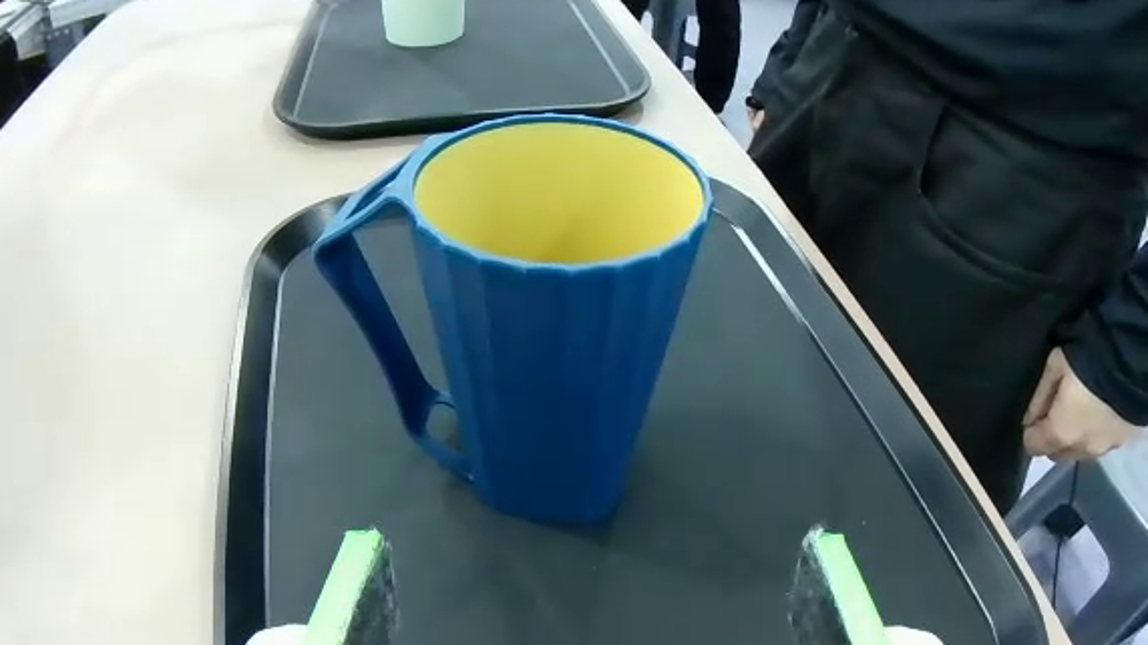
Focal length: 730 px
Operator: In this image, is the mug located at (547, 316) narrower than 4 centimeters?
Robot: Nope
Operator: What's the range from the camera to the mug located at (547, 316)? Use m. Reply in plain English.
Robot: Along the camera's viewing axis, the mug located at (547, 316) is 0.167 meters out.
